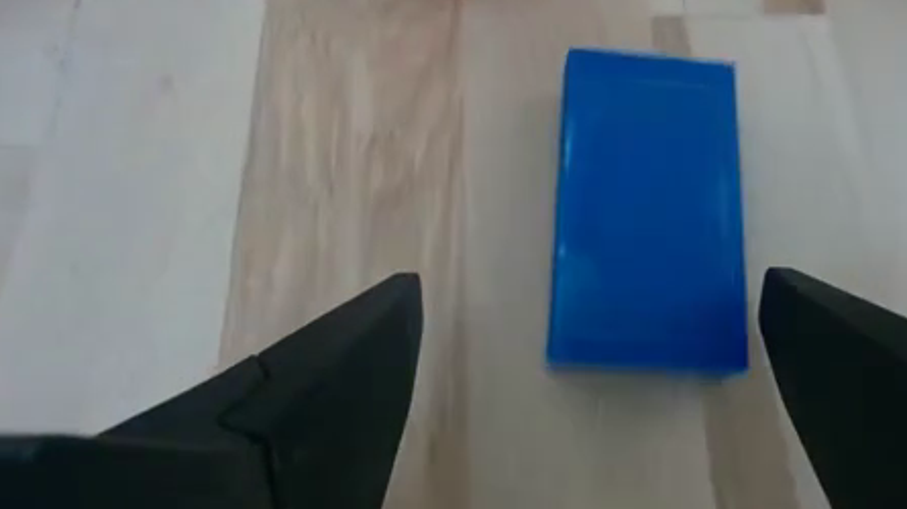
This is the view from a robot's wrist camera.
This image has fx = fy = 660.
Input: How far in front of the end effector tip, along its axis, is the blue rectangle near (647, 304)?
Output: 0.8 centimetres.
